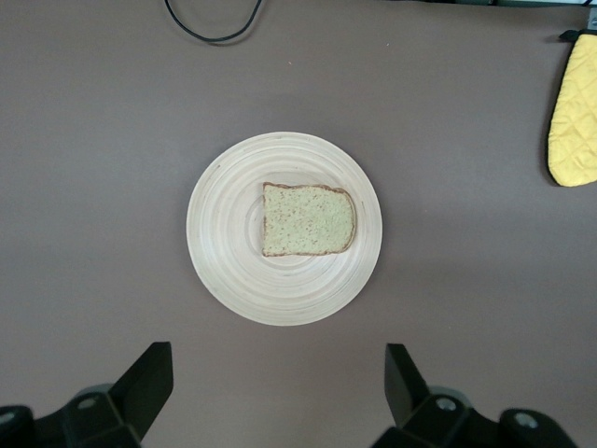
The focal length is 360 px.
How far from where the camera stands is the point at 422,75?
1.861ft

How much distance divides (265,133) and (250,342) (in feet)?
1.135

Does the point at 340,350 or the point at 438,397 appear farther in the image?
the point at 340,350

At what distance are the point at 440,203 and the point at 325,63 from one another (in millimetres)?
292

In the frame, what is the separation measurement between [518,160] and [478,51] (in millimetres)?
182

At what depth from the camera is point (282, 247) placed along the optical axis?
564 millimetres

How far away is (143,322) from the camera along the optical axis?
61.5cm

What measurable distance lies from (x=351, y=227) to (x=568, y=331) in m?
0.416

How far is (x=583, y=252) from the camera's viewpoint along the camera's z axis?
0.590 metres

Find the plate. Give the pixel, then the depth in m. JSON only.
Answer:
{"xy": [234, 271], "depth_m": 0.580}

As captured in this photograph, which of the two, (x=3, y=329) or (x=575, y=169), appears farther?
(x=3, y=329)

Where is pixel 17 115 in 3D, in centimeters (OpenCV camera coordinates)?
(-46.0, -18.2, 58.0)

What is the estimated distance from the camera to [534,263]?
1.947 ft

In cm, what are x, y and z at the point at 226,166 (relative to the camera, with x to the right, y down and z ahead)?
(-11.4, -9.3, 54.9)

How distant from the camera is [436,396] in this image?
0.366 feet

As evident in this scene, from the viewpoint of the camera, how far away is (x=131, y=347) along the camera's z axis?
0.619 meters

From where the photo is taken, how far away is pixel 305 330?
615mm
